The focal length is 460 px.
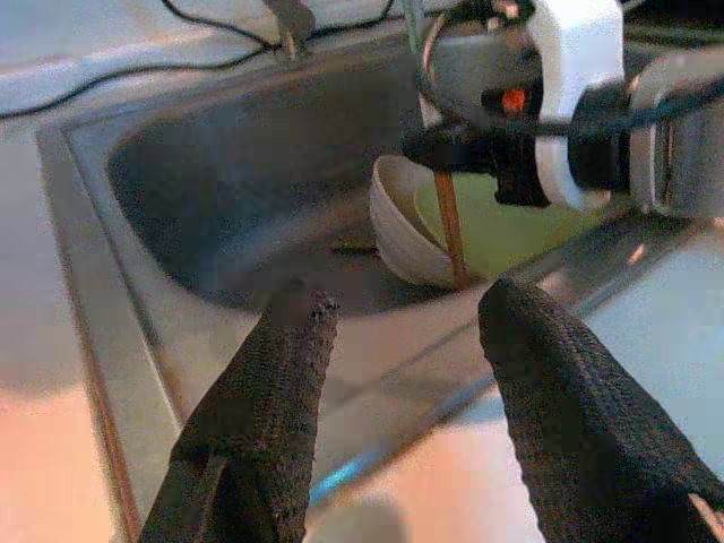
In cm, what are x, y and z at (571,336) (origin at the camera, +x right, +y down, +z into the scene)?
(3.4, 1.0, 7.6)

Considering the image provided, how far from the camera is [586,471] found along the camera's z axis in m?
0.06

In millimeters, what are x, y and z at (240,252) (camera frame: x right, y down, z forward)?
(-130, -21, 465)

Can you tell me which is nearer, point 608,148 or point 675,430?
point 675,430

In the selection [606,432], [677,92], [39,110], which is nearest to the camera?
[606,432]

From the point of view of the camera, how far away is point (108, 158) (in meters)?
0.33

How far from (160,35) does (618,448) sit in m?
0.53

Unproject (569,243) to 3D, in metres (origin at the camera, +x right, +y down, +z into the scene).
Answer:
(0.084, -0.012, 0.189)

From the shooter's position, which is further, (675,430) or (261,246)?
(261,246)

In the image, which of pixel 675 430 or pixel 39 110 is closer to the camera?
pixel 675 430

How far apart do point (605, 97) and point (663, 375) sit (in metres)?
0.11

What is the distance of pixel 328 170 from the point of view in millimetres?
516

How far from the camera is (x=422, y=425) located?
12.9 cm

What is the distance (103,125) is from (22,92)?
103 millimetres

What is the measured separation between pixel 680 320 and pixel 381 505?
0.12 m

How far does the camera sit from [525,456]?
0.08 meters

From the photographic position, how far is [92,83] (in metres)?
0.43

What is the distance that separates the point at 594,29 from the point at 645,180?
0.06 meters

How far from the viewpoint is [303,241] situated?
50.3 cm

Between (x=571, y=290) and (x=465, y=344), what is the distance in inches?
1.90

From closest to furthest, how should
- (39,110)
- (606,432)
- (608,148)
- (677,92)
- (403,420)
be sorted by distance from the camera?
(606,432) < (403,420) < (677,92) < (608,148) < (39,110)

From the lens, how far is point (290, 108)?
18.23 inches

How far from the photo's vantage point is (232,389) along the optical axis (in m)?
0.07
